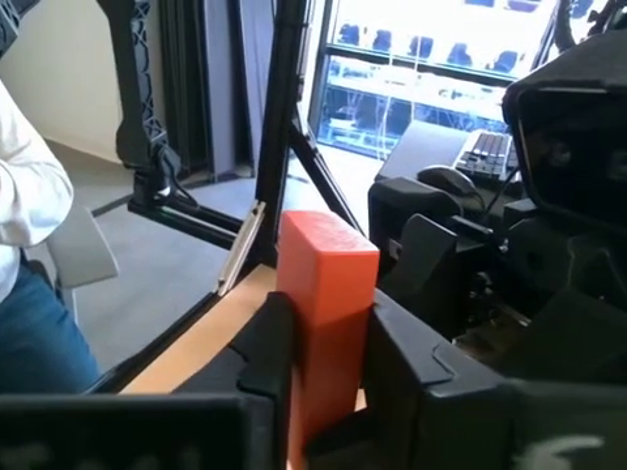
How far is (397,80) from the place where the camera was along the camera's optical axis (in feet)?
10.81

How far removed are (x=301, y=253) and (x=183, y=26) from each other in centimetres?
257.5

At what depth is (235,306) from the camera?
1.926 feet

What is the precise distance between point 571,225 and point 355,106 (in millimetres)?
3470

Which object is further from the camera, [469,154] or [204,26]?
[204,26]

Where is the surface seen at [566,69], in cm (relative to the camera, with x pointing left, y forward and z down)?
(-7.1, 12.5, -4.7)

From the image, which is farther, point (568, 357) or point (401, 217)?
point (401, 217)

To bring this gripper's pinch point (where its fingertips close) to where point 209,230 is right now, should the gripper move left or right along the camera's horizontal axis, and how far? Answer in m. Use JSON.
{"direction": "left", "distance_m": 0.183}

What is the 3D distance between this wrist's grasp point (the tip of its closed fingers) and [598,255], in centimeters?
8.2

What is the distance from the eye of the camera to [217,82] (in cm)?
250.5

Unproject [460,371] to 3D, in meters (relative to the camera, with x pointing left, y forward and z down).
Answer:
(-0.023, 0.067, 0.021)

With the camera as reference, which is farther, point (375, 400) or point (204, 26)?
point (204, 26)

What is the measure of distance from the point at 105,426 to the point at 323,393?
0.212 ft

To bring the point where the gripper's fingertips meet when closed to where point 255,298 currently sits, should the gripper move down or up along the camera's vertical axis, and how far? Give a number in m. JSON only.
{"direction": "down", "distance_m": 0.073}

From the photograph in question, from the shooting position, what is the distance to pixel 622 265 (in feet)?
0.41

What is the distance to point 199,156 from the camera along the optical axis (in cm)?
274.7

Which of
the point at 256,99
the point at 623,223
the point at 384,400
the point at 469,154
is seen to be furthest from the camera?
the point at 256,99

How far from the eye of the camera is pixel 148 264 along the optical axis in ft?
6.56

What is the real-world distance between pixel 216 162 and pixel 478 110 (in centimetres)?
195.9

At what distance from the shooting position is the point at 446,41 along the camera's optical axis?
3.09m

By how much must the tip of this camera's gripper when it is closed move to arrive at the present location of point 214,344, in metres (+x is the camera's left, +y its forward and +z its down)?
(0.126, 0.409, 0.117)

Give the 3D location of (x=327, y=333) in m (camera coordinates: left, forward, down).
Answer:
(-0.003, 0.089, 0.021)

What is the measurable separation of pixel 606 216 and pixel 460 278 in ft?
0.15

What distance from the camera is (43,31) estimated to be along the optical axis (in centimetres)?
272.6

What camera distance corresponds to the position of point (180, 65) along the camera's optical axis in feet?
7.85

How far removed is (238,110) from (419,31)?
1462 millimetres

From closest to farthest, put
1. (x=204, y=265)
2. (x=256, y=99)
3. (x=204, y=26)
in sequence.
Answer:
(x=204, y=265), (x=204, y=26), (x=256, y=99)
